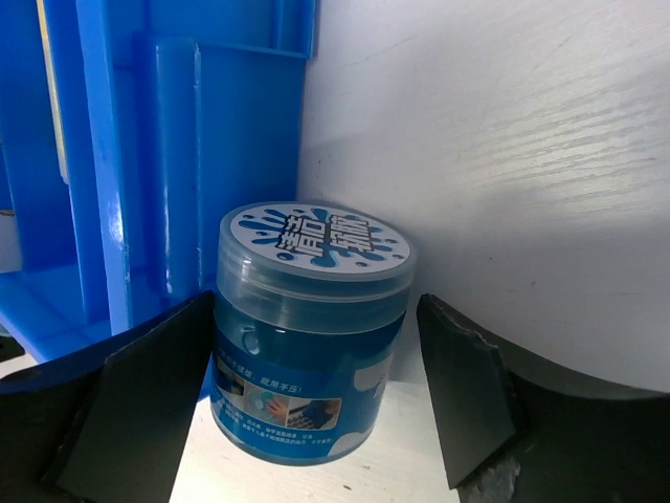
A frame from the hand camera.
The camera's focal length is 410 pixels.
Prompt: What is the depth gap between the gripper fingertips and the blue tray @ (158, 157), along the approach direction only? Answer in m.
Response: approx. 0.011 m

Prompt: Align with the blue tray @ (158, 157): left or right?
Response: left

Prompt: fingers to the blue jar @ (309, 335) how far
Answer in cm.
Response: approx. 3.9 cm

